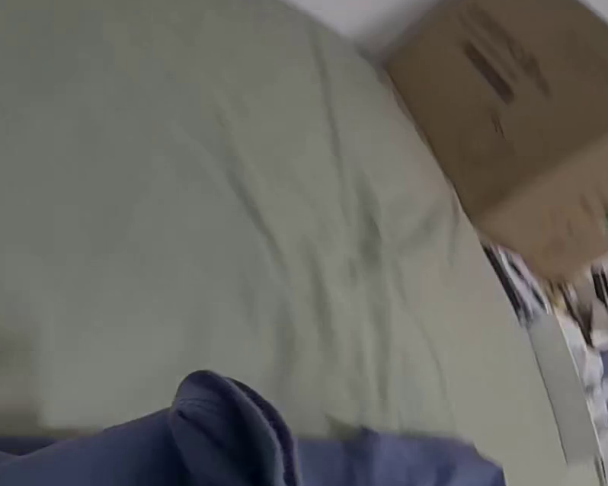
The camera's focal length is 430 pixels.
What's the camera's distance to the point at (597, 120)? Looks like 66.9 centimetres.
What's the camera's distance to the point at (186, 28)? Looks like 51.0 centimetres.
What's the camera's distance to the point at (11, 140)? Looks like 24.7 centimetres.
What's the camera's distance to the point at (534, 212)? Looks like 82.0 centimetres.
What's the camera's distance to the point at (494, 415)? Looks like 46.0 centimetres.
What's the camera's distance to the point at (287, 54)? Looks like 66.9 centimetres.
